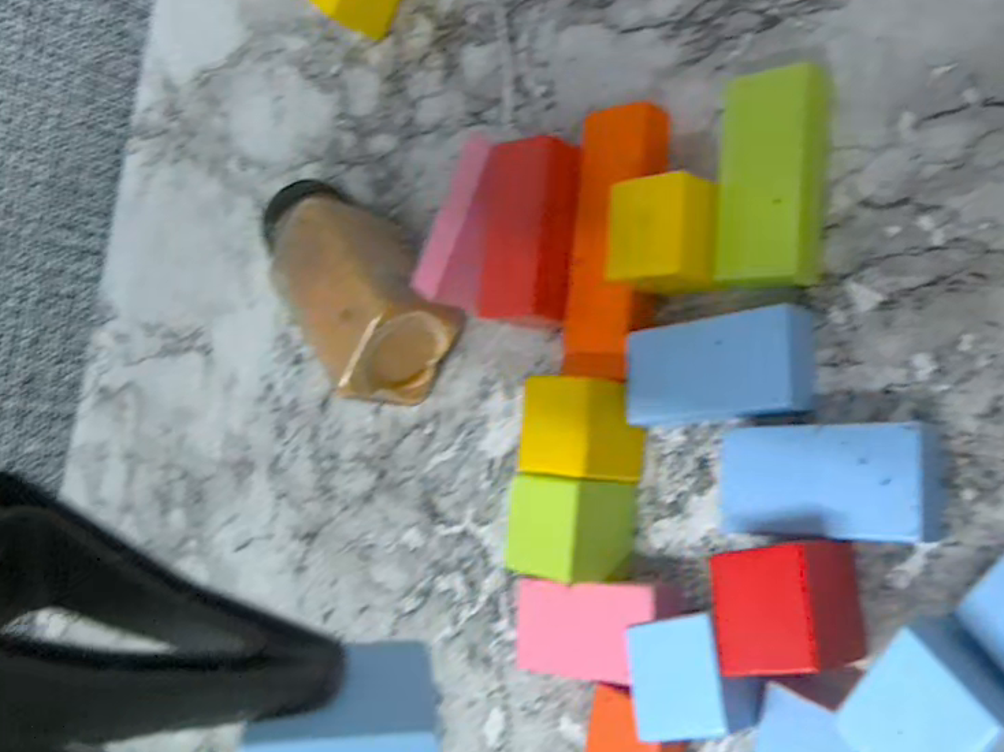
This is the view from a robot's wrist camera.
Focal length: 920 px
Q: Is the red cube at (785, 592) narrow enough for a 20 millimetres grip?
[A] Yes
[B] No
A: B
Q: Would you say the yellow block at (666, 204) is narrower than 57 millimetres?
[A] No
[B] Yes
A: B
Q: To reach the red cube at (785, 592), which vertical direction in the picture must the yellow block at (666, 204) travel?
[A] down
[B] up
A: A
